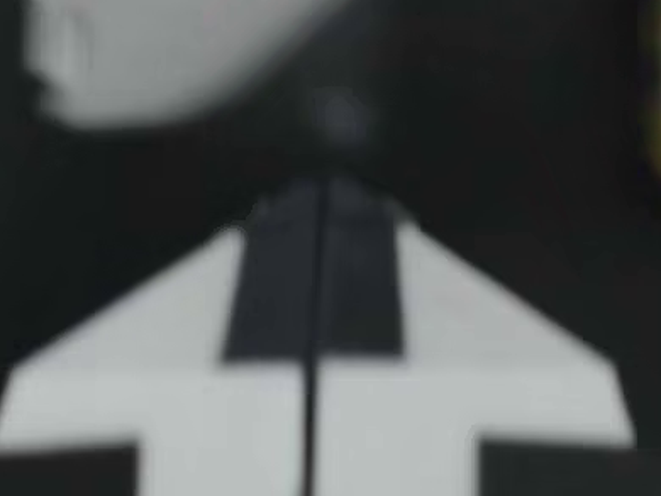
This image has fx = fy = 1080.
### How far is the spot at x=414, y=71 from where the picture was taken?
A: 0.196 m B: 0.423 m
B: 0.423 m

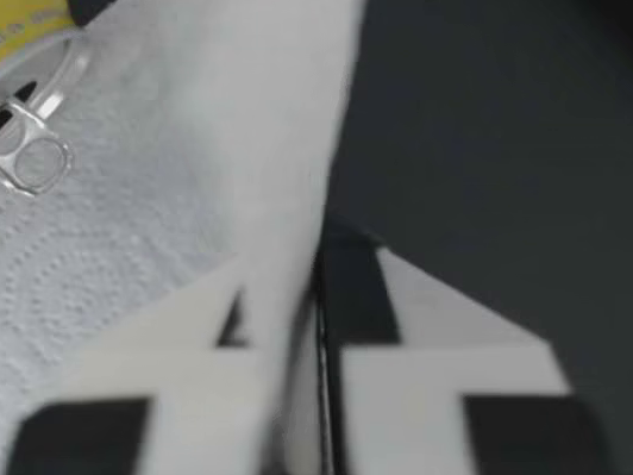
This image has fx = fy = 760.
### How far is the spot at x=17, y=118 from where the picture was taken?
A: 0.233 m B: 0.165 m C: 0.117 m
B: 0.165 m

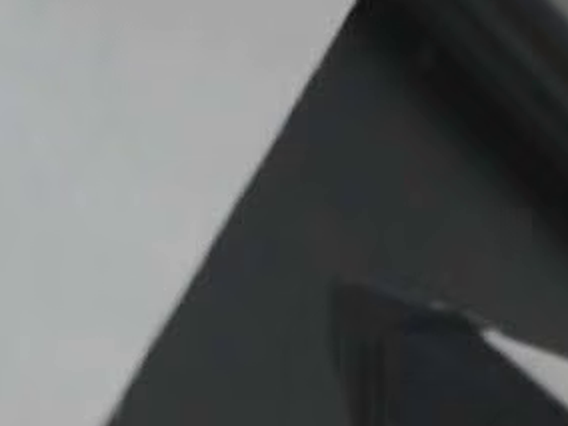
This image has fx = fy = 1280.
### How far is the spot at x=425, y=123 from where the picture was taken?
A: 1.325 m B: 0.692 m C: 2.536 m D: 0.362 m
D: 0.362 m

